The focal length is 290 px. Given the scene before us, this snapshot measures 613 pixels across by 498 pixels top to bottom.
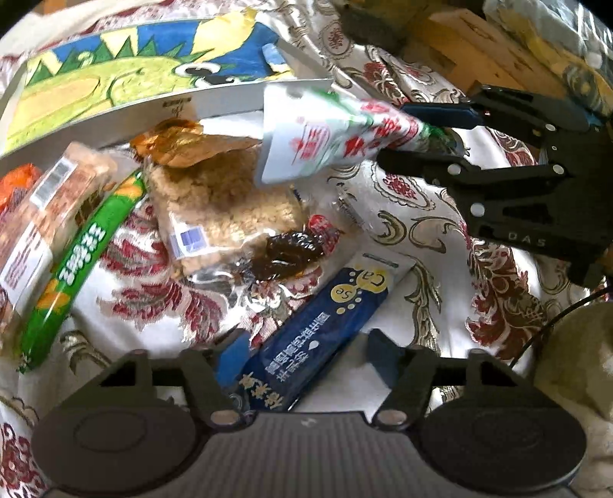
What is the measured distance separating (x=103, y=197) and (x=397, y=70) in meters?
0.395

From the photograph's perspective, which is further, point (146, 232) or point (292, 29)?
point (292, 29)

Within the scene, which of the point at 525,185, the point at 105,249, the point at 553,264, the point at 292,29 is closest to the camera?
the point at 525,185

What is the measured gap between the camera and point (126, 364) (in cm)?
7.7

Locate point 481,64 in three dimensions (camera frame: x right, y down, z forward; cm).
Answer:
(30.1, -35.2, 33.3)

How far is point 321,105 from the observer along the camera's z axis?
0.348 feet

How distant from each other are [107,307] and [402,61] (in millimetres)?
502

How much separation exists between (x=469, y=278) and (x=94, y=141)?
34.0cm

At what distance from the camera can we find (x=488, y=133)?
0.296 meters

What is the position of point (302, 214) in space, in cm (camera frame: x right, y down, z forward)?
(-0.5, -3.8, 21.1)

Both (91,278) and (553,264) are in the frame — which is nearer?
(91,278)

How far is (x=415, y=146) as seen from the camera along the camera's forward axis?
144mm

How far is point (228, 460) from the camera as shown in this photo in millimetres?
44

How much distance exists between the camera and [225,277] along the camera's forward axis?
16.8 centimetres

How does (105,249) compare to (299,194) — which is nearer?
(105,249)

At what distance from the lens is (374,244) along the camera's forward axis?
22.3 centimetres

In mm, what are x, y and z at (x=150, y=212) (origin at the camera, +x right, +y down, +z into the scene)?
(-101, -34, 160)

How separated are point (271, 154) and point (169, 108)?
143 mm

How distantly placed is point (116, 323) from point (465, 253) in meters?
0.280

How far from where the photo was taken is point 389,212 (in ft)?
0.840

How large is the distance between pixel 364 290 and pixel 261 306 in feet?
0.205

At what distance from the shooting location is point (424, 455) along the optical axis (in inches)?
1.77

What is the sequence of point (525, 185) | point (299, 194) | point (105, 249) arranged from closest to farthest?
point (525, 185)
point (105, 249)
point (299, 194)
